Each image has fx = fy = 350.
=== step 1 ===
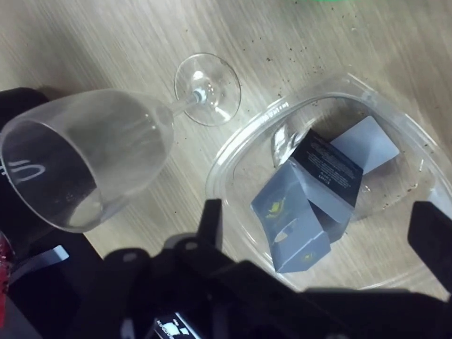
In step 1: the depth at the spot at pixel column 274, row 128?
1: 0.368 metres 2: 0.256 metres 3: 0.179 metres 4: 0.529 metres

1

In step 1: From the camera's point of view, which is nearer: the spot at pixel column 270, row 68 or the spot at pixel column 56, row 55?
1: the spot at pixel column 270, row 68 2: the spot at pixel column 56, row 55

1

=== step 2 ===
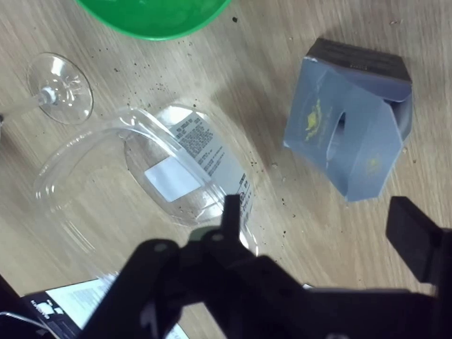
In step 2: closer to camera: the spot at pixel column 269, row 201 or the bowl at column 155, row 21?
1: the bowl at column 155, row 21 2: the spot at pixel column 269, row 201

1

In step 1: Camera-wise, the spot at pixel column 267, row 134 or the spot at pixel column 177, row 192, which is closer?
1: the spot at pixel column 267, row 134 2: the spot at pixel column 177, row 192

1

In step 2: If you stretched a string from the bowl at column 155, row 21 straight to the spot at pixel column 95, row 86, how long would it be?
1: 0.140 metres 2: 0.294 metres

1

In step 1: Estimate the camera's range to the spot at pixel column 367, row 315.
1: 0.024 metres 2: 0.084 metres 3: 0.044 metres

2

